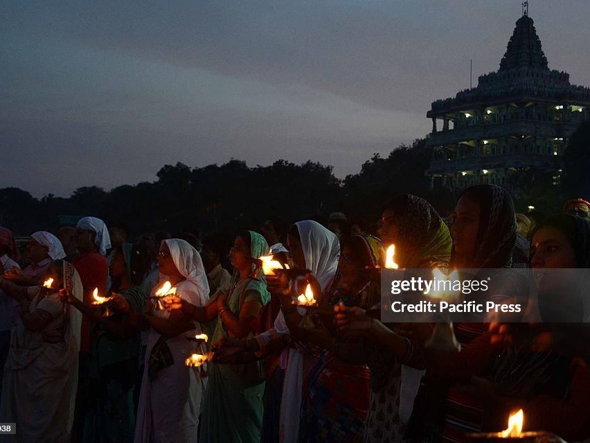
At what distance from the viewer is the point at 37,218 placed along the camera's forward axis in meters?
50.8

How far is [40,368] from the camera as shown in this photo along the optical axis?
256 inches

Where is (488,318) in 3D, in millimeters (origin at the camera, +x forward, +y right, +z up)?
(2143, 583, -292)

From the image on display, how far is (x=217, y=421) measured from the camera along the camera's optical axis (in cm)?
544

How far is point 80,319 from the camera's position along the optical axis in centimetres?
670

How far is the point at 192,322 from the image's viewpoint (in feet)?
18.5

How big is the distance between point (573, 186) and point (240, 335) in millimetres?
42250

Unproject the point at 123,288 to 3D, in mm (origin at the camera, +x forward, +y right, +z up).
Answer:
(6467, -1538, -603)

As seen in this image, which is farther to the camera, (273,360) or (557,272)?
(273,360)

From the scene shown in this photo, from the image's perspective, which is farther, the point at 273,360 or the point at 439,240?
the point at 273,360

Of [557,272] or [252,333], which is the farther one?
[252,333]

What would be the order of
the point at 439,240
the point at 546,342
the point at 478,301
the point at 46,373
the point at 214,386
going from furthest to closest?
the point at 46,373 → the point at 214,386 → the point at 439,240 → the point at 478,301 → the point at 546,342

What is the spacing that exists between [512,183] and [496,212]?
6102cm

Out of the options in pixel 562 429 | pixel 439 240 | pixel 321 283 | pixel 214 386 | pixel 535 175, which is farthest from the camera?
pixel 535 175

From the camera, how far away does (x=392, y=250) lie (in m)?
2.55

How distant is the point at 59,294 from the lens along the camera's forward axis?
17.9 ft

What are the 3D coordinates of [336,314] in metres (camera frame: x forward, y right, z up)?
(2.53, 0.15, -0.33)

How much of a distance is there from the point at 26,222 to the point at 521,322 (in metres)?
49.6

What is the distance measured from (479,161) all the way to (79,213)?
35606mm

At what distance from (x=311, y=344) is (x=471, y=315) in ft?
5.43

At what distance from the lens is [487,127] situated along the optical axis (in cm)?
6697

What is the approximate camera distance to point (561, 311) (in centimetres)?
197

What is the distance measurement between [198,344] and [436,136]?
6863 centimetres
